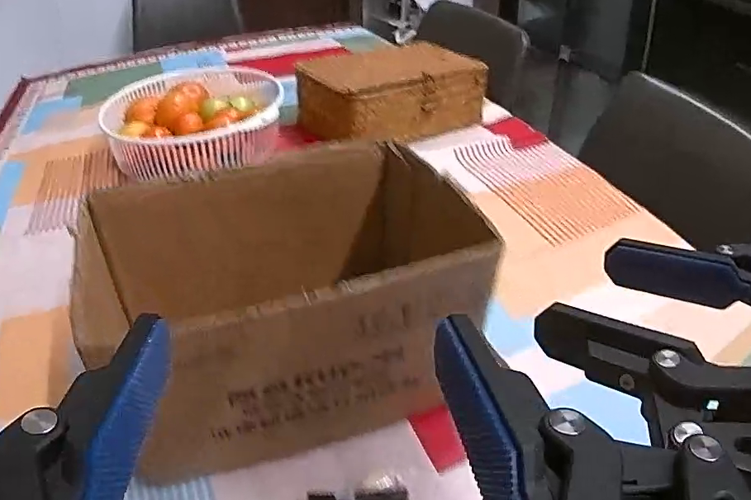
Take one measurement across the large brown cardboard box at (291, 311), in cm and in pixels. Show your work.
Actual size ≈ 19.6 cm
Edge pixels: (262, 165), (318, 444)
Size in the image = √((318 − 262)² + (444 − 165)²) = 285 px
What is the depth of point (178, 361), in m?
0.231
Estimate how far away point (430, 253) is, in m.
0.356
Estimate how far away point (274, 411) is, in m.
0.274
